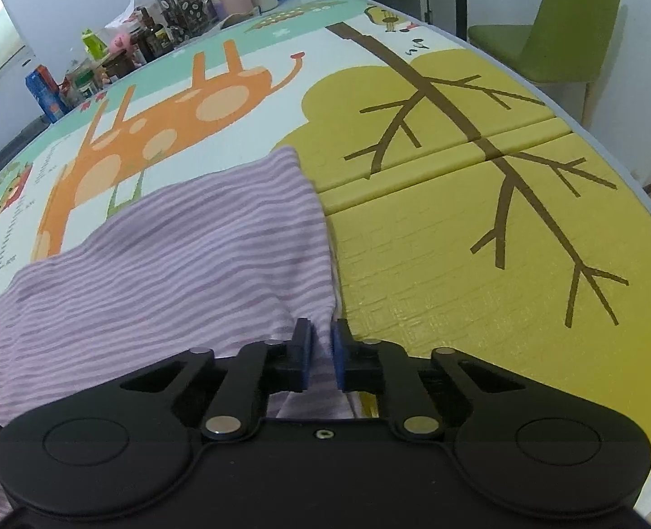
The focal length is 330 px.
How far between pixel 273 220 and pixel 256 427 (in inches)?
6.33

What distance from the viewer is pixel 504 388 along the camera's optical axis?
0.221 ft

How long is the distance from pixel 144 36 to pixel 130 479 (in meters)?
0.840

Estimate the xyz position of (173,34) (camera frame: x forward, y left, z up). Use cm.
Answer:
(56.9, 34.3, 50.8)

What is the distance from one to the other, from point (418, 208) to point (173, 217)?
17.3cm

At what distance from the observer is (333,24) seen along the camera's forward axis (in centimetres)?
46.4

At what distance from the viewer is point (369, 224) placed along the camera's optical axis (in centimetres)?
22.0

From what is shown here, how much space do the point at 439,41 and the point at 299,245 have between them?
14.19 inches

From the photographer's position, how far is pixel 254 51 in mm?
456

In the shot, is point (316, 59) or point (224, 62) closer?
point (316, 59)

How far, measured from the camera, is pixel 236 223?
0.214 meters

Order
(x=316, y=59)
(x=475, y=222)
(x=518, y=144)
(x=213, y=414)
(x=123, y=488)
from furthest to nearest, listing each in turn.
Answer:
(x=316, y=59) > (x=518, y=144) > (x=475, y=222) > (x=213, y=414) > (x=123, y=488)

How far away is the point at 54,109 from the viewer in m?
0.543

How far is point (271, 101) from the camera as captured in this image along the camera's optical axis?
32.8 cm

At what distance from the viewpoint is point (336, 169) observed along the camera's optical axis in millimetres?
253

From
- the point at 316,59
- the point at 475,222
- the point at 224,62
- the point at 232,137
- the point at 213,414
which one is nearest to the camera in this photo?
the point at 213,414

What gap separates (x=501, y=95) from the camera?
0.274 meters

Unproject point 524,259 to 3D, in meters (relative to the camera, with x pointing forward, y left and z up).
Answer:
(0.185, -0.124, 0.001)

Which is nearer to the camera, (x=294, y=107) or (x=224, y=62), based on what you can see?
(x=294, y=107)

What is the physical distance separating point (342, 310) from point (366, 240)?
0.053m

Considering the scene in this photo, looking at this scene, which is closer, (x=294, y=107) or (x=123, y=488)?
(x=123, y=488)

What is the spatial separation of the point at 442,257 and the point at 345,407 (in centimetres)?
11.0

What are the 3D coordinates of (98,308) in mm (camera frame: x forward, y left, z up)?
(218, 176, -37)
